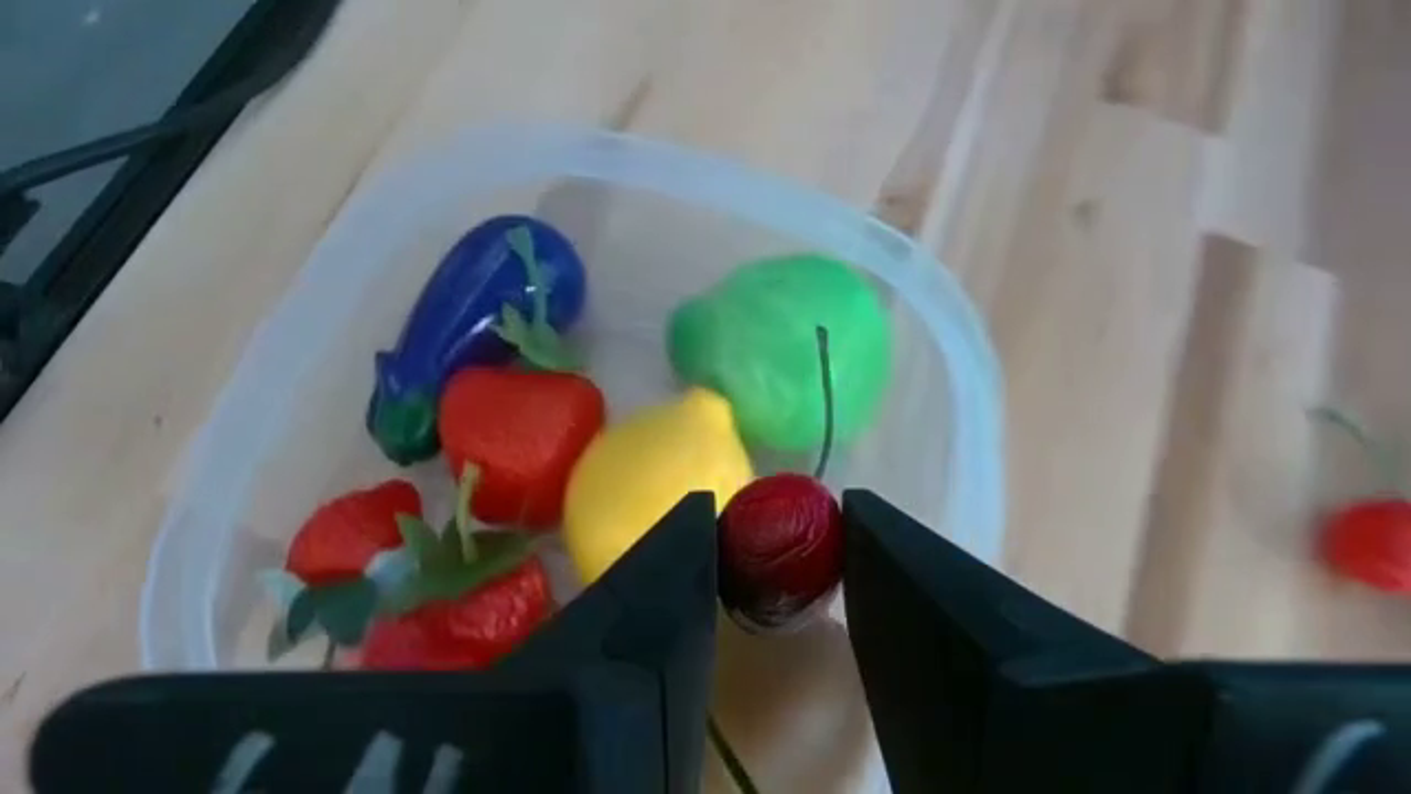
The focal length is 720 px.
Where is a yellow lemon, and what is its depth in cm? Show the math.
Location: (647, 490)
Endpoints: (561, 526), (735, 427)
Apparent size = sqrt((735 - 561)^2 + (526 - 427)^2) = 200 px
Physical size: about 4.4 cm
Depth = focal length * physical size / apparent size = 720 * 4.4 / 200 = 15.8 cm
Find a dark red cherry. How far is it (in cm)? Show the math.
Location: (781, 543)
Endpoints: (781, 473), (781, 627)
Apparent size = 627 - 473 = 154 px
Physical size: about 2.1 cm
Depth = focal length * physical size / apparent size = 720 * 2.1 / 154 = 9.8 cm
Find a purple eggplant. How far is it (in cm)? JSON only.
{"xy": [472, 320], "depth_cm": 17.0}
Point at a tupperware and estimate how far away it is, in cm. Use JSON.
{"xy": [940, 398], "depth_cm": 21.2}
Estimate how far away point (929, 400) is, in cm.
21.2
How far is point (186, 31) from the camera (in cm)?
24.0
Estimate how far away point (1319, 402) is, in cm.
21.7
